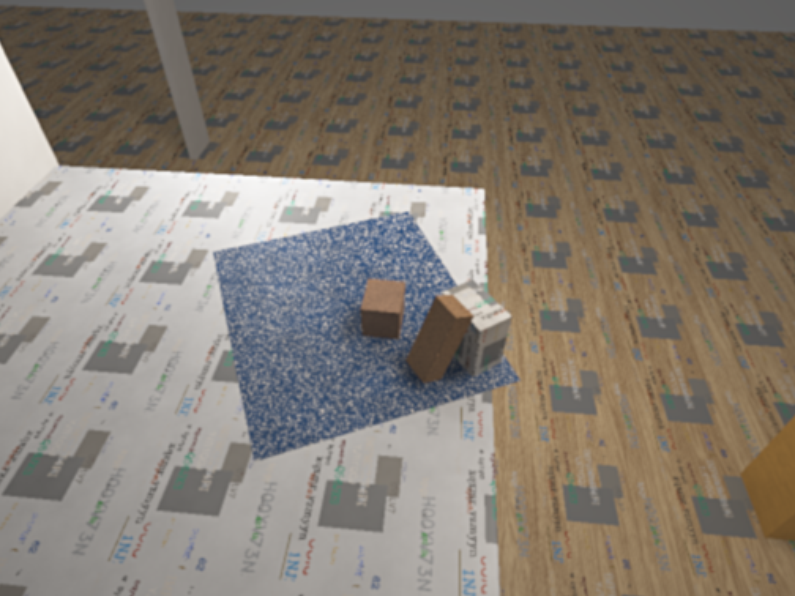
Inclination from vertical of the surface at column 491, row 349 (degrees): 0
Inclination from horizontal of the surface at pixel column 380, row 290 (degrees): 0
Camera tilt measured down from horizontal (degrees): 43
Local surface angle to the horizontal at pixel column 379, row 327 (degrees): 90
